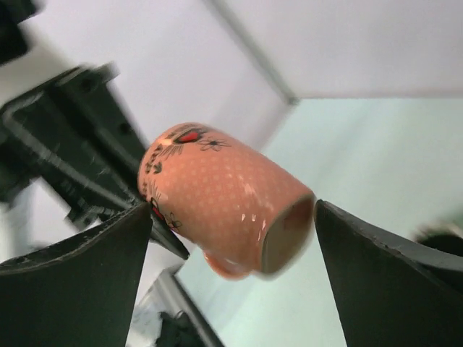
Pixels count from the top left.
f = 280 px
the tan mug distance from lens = 139mm
